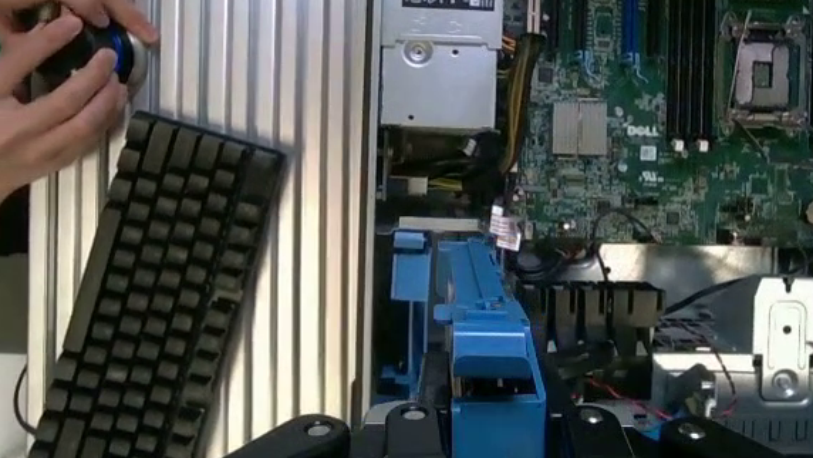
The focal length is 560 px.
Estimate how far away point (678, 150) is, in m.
0.448
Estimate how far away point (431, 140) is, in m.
0.370
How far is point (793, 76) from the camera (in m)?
0.467
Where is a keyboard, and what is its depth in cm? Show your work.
Position in the image: (191, 196)
Edges: (77, 297), (226, 343)
Size in the image = √((226 − 77)² + (343 − 297)²) = 156 px
True size ≈ 12.1 cm
Distance from the camera = focal length × true size ÷ size in the image = 560 × 12.1 ÷ 156 = 43.4 cm
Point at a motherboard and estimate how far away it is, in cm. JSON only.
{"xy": [695, 105], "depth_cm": 46.3}
